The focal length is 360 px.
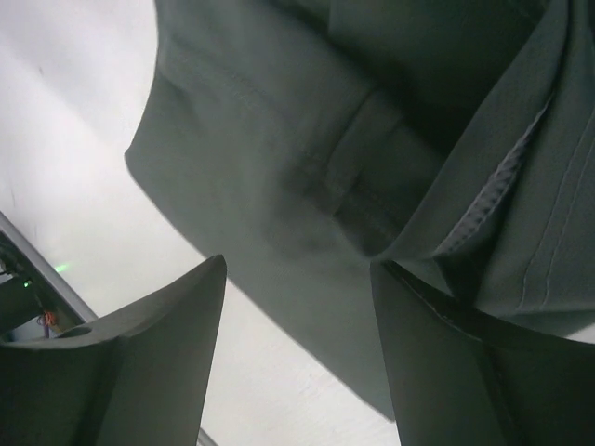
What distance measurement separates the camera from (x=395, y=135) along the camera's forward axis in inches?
4.84

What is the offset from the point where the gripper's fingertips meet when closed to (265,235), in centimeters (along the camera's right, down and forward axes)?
(-1.6, -1.4, 3.6)

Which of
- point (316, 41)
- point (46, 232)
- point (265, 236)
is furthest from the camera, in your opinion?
point (46, 232)

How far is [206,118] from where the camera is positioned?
179 millimetres

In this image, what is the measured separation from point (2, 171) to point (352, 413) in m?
0.445

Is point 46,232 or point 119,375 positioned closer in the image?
point 119,375

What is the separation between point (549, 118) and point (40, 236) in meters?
0.492

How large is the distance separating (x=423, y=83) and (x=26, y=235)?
50.9 centimetres

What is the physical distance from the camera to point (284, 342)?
0.233 metres

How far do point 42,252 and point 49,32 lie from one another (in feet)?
0.969

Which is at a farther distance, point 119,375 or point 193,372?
point 193,372

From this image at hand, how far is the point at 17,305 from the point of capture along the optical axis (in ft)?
1.522

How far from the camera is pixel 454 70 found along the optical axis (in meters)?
0.109

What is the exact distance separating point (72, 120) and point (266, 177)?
0.628ft

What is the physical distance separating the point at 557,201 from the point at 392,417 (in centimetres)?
15.2

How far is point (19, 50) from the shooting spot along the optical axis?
0.883 feet

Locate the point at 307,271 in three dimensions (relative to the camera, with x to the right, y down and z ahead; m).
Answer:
(0.004, 0.022, 0.183)

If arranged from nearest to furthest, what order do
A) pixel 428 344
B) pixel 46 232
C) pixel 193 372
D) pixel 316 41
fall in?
pixel 428 344 → pixel 193 372 → pixel 316 41 → pixel 46 232

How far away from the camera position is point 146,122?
7.96 inches

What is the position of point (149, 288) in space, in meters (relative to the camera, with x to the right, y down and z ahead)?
(-0.129, 0.052, 0.311)

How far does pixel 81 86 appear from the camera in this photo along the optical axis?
243 mm

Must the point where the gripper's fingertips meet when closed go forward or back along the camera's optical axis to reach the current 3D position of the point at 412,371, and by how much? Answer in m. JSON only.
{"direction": "back", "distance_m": 0.052}

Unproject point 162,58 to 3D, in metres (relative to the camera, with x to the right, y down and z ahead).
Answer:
(-0.066, -0.082, 0.174)

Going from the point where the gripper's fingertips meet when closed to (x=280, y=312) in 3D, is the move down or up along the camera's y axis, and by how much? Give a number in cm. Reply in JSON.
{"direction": "down", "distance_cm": 3.2}

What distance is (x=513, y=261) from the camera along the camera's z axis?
4.26 inches

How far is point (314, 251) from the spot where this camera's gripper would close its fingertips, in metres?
0.024

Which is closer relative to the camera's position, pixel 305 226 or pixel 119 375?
pixel 119 375
